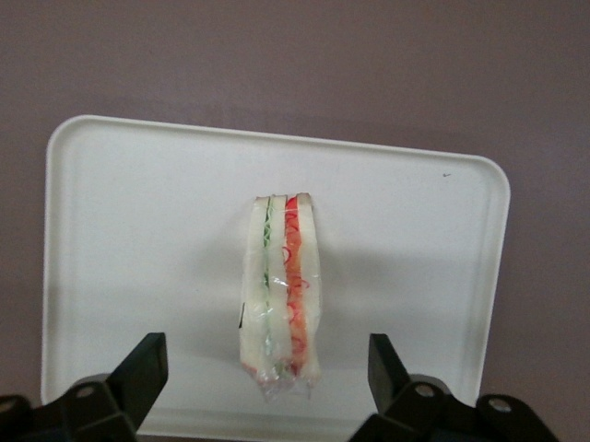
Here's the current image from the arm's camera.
the sandwich measured width:
5.5 centimeters
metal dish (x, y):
no metal dish visible
